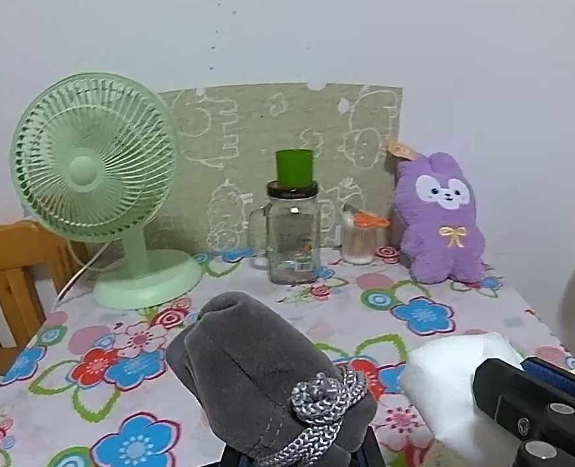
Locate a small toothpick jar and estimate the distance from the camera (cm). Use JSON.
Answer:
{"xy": [362, 241], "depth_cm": 63.6}

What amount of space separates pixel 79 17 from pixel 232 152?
37.4cm

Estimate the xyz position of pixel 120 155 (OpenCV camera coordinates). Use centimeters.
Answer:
(-18.6, -9.6, 43.2)

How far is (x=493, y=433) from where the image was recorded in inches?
4.21

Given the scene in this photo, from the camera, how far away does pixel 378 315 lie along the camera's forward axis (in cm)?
50.1

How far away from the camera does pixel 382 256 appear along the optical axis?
0.674 meters

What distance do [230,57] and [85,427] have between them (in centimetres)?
55.6

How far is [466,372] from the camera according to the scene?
124 mm

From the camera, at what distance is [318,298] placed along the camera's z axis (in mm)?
546

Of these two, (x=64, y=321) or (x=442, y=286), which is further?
(x=442, y=286)

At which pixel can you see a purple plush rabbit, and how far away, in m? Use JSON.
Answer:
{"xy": [441, 227], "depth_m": 0.577}

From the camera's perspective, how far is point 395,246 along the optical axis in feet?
2.329

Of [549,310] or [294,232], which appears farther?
[549,310]

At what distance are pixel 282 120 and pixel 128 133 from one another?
11.29 inches

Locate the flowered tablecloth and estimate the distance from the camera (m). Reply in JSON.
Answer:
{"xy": [137, 449], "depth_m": 0.304}

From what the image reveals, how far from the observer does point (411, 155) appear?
0.651m

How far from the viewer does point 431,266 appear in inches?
22.58

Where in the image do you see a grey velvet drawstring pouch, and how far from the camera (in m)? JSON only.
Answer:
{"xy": [256, 376], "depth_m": 0.086}

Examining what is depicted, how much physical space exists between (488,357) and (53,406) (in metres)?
0.414

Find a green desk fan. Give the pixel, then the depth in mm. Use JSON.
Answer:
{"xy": [90, 184], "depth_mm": 432}

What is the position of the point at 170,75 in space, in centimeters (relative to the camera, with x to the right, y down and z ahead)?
(-18.7, -26.6, 61.4)
